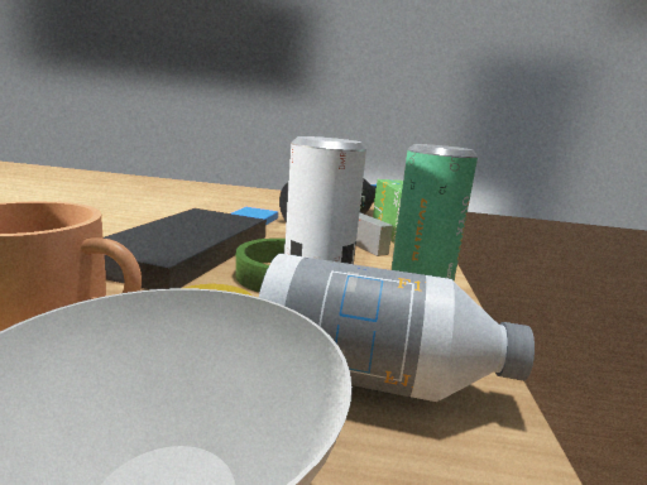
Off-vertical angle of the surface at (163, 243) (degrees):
90
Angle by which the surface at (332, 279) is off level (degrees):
24
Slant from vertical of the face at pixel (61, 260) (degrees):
0
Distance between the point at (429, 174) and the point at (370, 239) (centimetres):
19
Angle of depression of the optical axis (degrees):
17
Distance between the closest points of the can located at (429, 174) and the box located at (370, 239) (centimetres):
10
